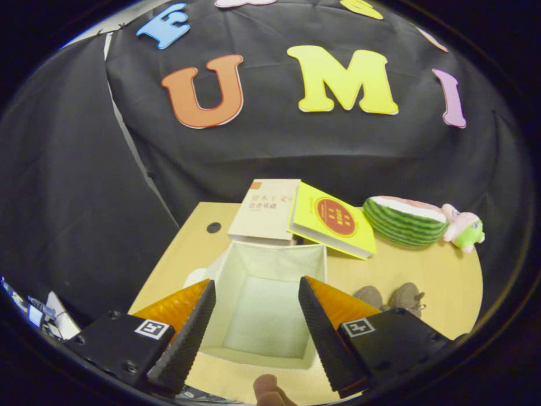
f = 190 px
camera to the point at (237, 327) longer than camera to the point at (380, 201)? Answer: nope
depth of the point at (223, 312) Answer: around 30.5 cm
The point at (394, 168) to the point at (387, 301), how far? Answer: around 53.7 cm
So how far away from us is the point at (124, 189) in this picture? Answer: around 65.6 cm
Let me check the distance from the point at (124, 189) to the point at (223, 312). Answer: around 75.1 cm
